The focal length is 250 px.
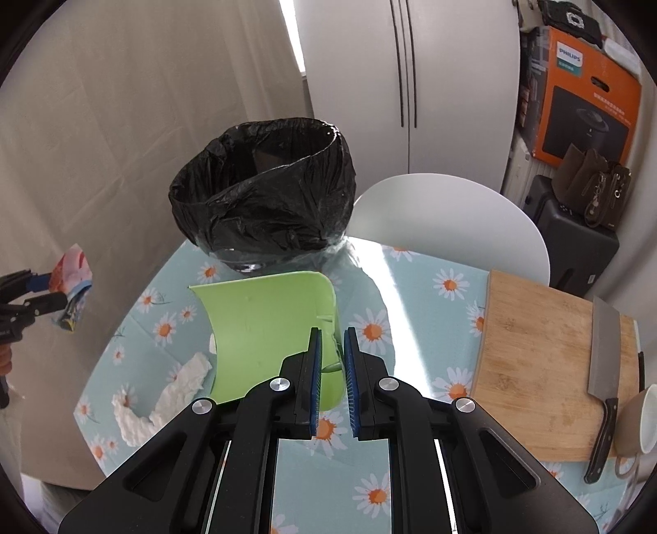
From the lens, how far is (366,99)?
3.205ft

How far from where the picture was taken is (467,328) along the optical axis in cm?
28.6

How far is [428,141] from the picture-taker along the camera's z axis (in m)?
1.012

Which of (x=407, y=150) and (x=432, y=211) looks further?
(x=407, y=150)

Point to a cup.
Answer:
(640, 423)

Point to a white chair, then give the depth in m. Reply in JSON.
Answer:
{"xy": [451, 229], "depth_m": 0.393}

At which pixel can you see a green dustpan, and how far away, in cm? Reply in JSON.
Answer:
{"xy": [267, 341], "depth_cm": 14.3}

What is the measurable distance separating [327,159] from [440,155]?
3.444 feet

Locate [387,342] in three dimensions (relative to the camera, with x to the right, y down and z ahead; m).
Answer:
(0.073, 0.085, 0.297)

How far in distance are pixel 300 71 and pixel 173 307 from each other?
1.200 m

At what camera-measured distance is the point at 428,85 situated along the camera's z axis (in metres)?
0.797

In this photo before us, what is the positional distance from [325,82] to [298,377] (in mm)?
1311

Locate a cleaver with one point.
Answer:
[604, 386]

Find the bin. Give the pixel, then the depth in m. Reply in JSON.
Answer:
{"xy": [263, 197], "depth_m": 0.224}

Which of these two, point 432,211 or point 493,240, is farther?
point 432,211

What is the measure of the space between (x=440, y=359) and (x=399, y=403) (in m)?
0.241

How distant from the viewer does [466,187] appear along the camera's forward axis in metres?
0.371

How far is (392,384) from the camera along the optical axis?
0.076 meters

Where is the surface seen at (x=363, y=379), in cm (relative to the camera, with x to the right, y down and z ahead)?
(1.2, 3.7, 8.2)

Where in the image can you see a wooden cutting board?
[541,369]

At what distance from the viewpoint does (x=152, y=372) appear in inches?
12.11

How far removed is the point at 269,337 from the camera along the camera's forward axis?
0.468 ft

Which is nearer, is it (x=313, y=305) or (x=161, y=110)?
(x=313, y=305)
